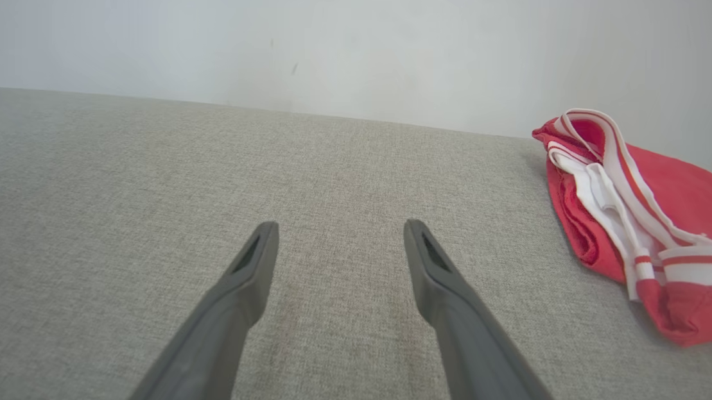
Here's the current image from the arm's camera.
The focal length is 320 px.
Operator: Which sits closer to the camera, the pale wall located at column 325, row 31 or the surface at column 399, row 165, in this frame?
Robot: the surface at column 399, row 165
